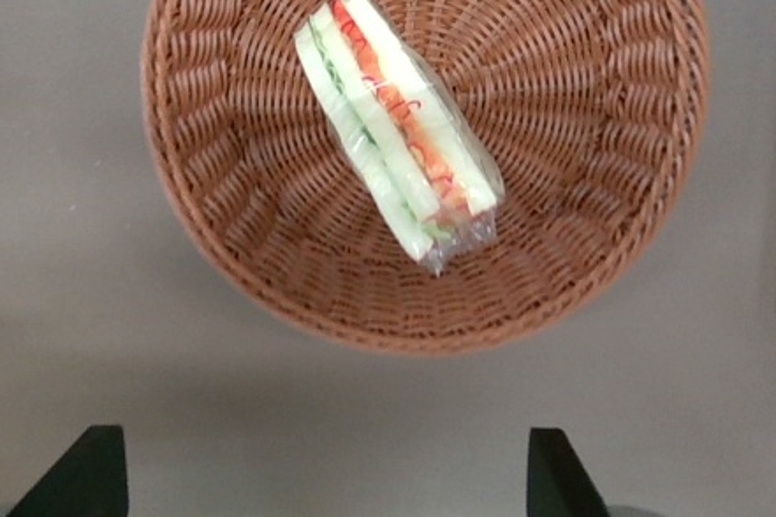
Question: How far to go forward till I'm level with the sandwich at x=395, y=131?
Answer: Something like 16.3 centimeters.

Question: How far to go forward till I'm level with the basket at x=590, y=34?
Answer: Something like 23.6 centimeters.

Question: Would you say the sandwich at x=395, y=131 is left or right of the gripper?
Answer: Right, as far as I can tell.

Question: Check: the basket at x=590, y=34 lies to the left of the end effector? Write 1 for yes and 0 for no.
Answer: 0

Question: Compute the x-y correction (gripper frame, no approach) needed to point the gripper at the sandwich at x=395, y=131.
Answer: It's 1.9 centimeters right and 6.6 centimeters up in the gripper's frame.

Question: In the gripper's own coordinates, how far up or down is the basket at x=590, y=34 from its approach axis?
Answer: For the arm to point straight at the basket at x=590, y=34, its up/down shift in the gripper's own frame is 11.7 centimeters up.

